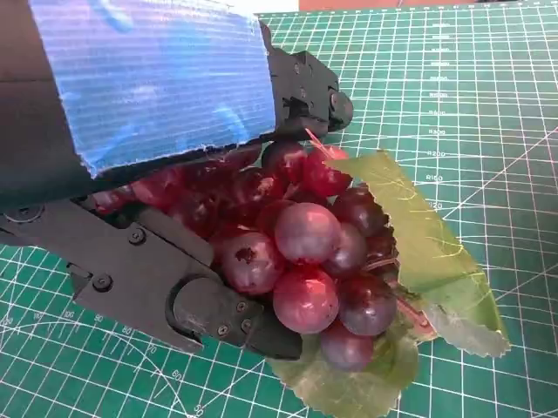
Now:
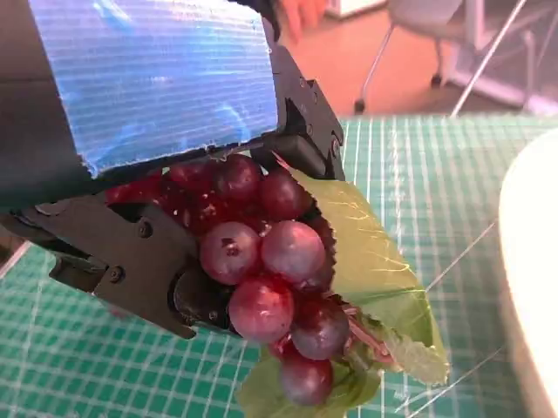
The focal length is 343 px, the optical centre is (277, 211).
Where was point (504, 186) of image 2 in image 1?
out of view
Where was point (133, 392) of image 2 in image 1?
hidden
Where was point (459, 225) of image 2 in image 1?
[512, 128]
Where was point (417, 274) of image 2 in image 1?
[455, 182]
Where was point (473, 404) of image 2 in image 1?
[513, 324]
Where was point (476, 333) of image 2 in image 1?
[523, 248]
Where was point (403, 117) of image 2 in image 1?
[451, 5]
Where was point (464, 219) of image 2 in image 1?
[519, 121]
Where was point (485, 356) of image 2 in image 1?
[532, 274]
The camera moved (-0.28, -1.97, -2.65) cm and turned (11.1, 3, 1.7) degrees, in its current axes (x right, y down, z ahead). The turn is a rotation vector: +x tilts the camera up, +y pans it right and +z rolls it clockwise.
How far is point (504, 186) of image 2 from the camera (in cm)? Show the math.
In image 1: out of view, so can't triangulate
Depth by eye ~ 14.6 cm
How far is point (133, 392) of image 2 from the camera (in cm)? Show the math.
In image 1: hidden, so can't triangulate
Depth by eye ~ 16.3 cm
